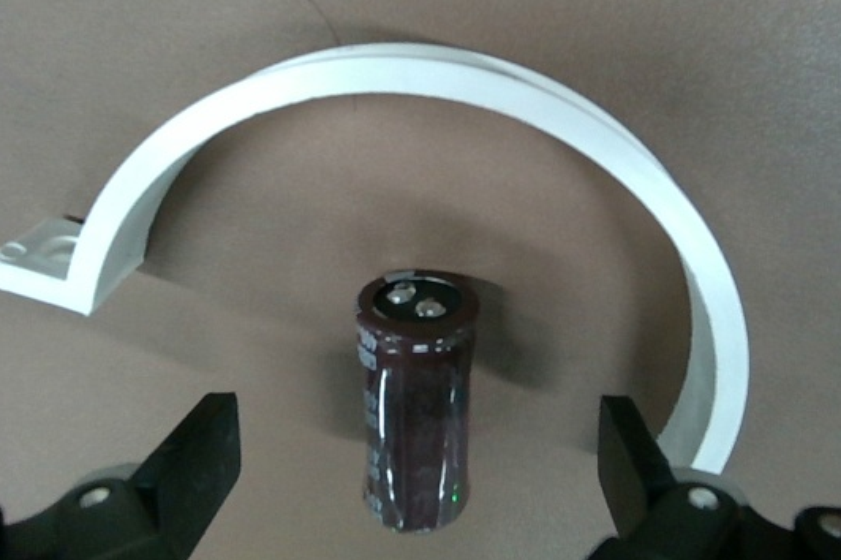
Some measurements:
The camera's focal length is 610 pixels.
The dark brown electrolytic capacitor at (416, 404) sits one inch from the gripper's fingertips.
